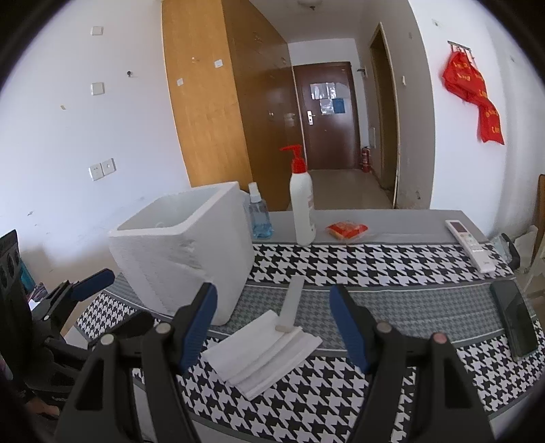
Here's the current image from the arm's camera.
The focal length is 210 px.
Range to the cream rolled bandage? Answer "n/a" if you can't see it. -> n/a
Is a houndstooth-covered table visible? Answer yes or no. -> Yes
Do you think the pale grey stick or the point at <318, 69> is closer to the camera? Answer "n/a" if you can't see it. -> The pale grey stick
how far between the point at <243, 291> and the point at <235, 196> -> Roughly 15.7 cm
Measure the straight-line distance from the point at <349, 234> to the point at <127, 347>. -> Roughly 40.0 cm
